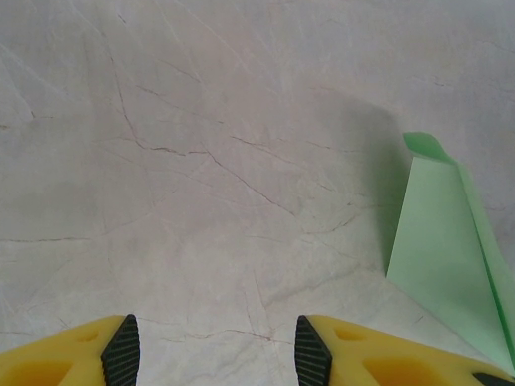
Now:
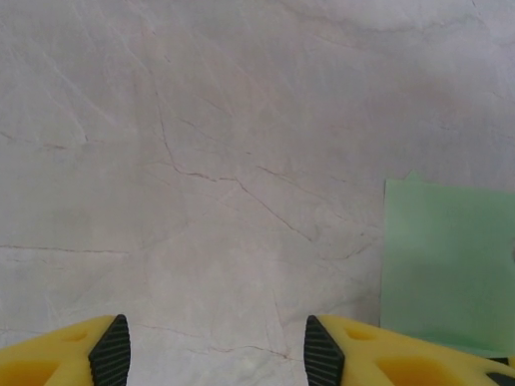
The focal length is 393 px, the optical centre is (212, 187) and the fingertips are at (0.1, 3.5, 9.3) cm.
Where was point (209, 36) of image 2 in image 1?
out of view
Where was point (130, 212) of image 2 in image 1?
[88, 195]
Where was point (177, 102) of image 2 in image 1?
[135, 68]
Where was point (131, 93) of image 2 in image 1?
[81, 60]
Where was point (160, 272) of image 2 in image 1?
[126, 259]
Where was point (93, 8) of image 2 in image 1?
out of view
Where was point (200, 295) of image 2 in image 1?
[172, 280]
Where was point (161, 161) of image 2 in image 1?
[120, 135]
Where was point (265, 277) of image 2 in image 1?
[245, 257]
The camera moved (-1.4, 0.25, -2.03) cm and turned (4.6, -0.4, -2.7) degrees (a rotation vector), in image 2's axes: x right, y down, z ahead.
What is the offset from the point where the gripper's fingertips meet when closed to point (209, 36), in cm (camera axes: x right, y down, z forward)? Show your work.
In image 1: out of view, so can't triangulate
Depth by eye ≈ 22.4 cm
Right of the camera = (x − centre x) × depth ÷ focal length = (209 − 212) × 22.4 ÷ 393 = -0.2 cm
Down from the camera = (y − centre y) × depth ÷ focal length = (36 − 187) × 22.4 ÷ 393 = -8.6 cm
From the fingertips = (right, down, depth) − fingertips = (-0.2, -8.6, 22.4) − (0.1, 3.5, 9.3) = (-0.3, -12.1, 13.1) cm
Would the fingertips close on that exact spot? no
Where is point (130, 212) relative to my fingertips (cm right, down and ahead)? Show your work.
In image 1: (88, 195)
Lens distortion: small
Corrected for the turn = (88, 195) rotated by (-4.6, 0.4, 2.7) degrees = (90, 221)
Disparity in x = 90 − 130 = -40 px
Pixels from centre = 90 − 212 = -122 px
Depth = (focal length × move right − pixels from centre × move ahead) ÷ disparity = (393 × (-1.4) − (-122) × (-2.03)) ÷ (-40) = (-550.2 − 247.66) ÷ (-40) = -797.86 ÷ (-40) = 19.9 cm
Right of the camera = (x − centre x) × depth ÷ focal length = (130 − 212) × 19.9 ÷ 393 = -4.2 cm
Down from the camera = (y − centre y) × depth ÷ focal length = (212 − 187) × 19.9 ÷ 393 = 1.3 cm
From the fingertips = (right, down, depth) − fingertips = (-4.2, 1.3, 19.9) − (0.1, 3.5, 9.3) = (-4.3, -2.2, 10.6) cm
Would the fingertips close on that exact spot? no
